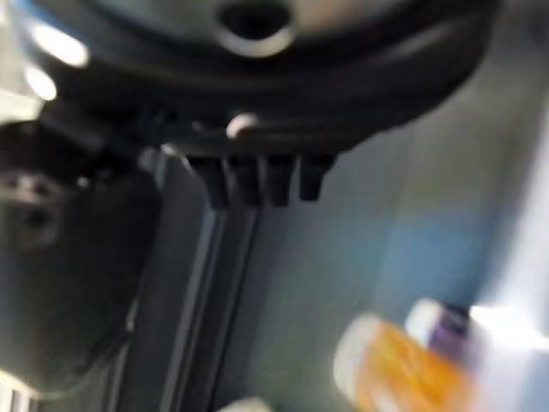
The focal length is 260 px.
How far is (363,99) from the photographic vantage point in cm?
4.8

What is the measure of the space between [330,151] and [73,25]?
0.189 feet

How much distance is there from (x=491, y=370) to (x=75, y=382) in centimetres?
27.4

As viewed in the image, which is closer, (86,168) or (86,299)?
(86,168)

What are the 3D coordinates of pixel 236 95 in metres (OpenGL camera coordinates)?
(-0.007, 0.022, -0.048)

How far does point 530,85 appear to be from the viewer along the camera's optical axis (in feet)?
0.71

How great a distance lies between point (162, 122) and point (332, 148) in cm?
4.2

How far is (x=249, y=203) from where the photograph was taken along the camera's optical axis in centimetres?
14.2

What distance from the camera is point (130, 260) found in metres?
0.09

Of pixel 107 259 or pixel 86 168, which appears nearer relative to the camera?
pixel 86 168

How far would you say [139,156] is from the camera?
70mm

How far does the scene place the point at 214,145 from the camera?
0.07 m

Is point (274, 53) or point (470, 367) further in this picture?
point (470, 367)

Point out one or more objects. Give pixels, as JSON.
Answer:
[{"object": "orange can", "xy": [403, 378]}]

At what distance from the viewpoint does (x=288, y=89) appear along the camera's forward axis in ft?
0.15

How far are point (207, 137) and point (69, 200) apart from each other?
36 millimetres

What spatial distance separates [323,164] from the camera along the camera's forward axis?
0.385 feet

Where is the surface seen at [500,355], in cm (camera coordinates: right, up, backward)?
(16.7, -10.3, -18.7)
